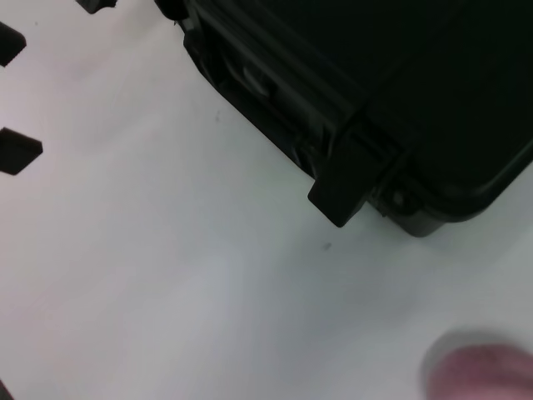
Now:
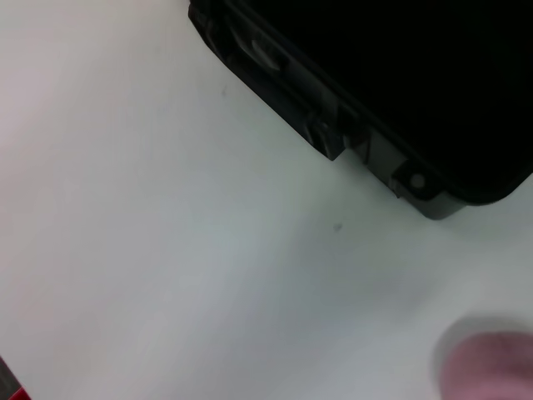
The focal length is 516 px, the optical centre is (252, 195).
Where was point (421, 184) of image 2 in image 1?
[401, 200]
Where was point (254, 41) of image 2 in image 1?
[245, 68]
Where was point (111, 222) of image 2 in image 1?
[108, 242]
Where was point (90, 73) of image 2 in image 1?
[89, 100]
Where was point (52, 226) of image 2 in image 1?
[50, 247]
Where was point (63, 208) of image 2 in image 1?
[62, 229]
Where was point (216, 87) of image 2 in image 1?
[209, 112]
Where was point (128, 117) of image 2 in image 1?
[125, 141]
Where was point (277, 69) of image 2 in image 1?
[267, 95]
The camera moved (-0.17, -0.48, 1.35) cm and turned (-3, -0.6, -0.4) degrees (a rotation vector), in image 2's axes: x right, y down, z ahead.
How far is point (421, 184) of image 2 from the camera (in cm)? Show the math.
Same point in image 1: (401, 200)
Lens distortion: small
With the camera's turn undone = (401, 200) rotated by (3, 0.6, 0.4) degrees = (407, 174)
Disparity in x = 407 − 421 = -14 px
Pixels from centre = 407 − 252 = 155 px
Depth = (focal length × move right − pixels from centre × move ahead) / disparity = (516 × (-0.17) − 155 × 1.35) / (-14) = (-87.72 − 209.25) / (-14) = -296.97 / (-14) = 21.2 cm
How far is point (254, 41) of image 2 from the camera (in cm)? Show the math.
Same point in image 1: (245, 68)
Lens distortion: small
With the camera's turn undone = (245, 68) rotated by (3, 0.6, 0.4) degrees = (251, 39)
Disparity in x = 251 − 254 = -3 px, too small to triangulate
Depth by eye ≈ 26.9 cm
